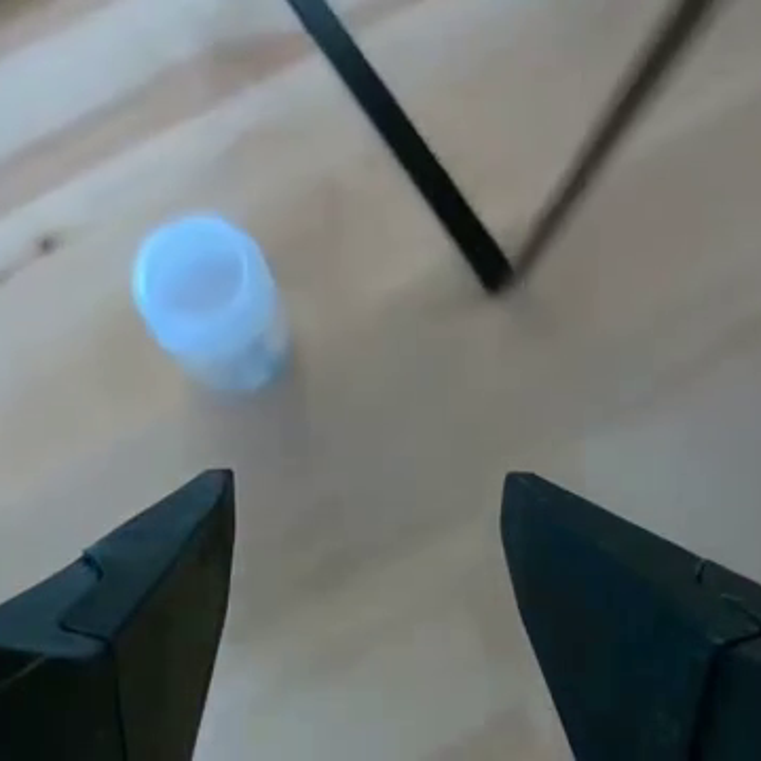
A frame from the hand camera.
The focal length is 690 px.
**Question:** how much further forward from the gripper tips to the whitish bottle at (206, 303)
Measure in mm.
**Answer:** 72 millimetres.

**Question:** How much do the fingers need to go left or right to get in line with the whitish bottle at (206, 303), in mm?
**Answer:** 39 millimetres to the left.

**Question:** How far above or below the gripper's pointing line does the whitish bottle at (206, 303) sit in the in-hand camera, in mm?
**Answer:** 16 millimetres up.

